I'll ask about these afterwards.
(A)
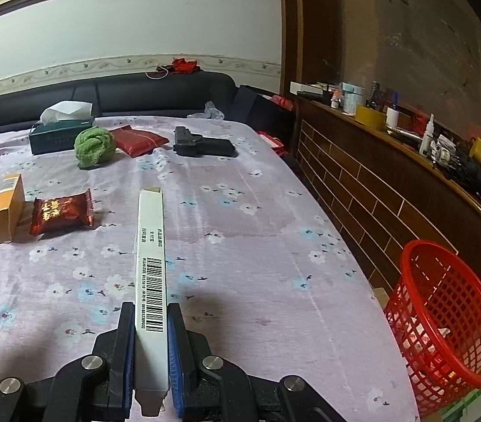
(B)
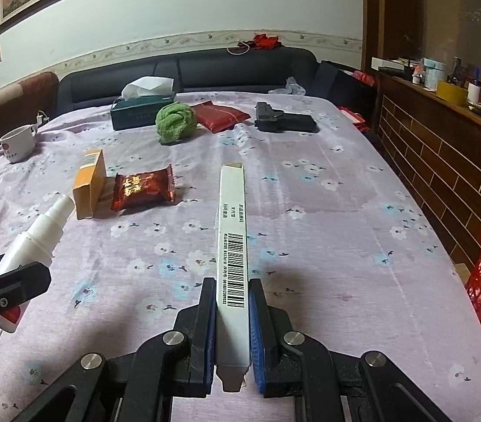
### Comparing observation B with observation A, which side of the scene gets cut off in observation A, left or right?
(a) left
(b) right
a

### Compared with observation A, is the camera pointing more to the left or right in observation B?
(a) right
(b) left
b

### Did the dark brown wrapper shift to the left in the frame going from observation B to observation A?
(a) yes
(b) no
a

